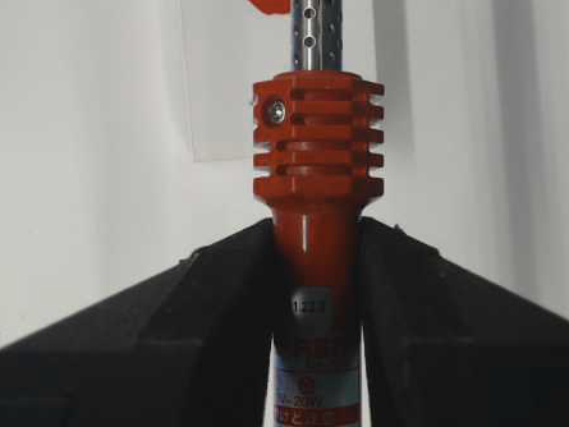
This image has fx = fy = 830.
Input: camera to point (325, 122) distance pls
Output: 14.7 centimeters.
Input: How far from point (391, 110) is point (476, 258)?
Output: 5.7 centimeters.
Input: Point (344, 164) — depth?
Output: 14.6 centimeters.
Input: how far away is point (476, 258) from the camera in this shot
Output: 27.4 centimeters.
Input: Distance of point (336, 32) from the lens?
Output: 15.5 centimeters.
Input: Find the depth of point (391, 110).
Output: 26.7 centimeters.
Input: From this vantage point, how far off is point (409, 36)?
Output: 26.5 centimeters.
